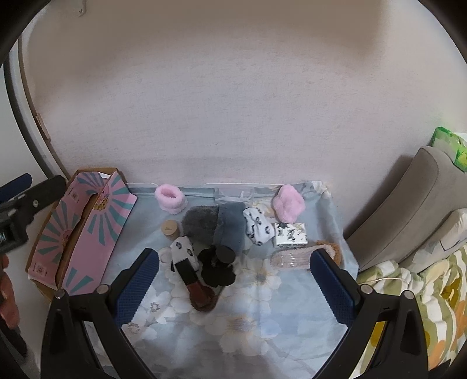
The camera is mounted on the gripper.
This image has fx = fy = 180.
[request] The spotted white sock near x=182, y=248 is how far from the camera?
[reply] The depth is 252 millimeters.
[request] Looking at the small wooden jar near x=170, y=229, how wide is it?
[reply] Close to 30 millimeters.
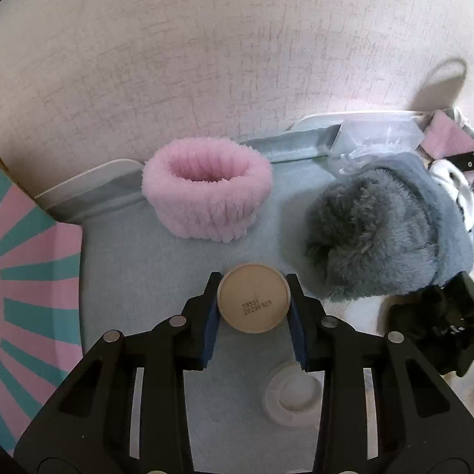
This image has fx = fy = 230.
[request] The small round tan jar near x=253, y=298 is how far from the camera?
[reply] The depth is 92 millimeters.
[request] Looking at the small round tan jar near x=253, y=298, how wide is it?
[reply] Close to 32 millimeters.
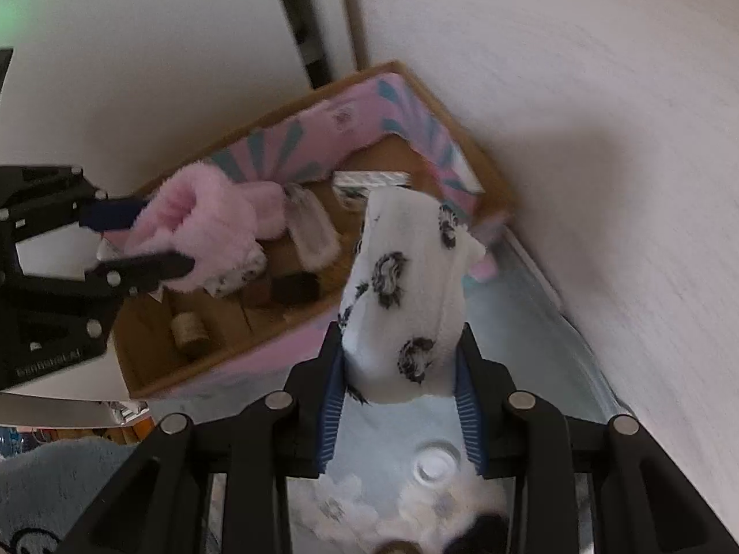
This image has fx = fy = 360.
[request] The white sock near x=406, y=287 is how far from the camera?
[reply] The depth is 112 millimeters.
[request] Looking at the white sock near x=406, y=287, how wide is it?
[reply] Close to 40 millimeters.
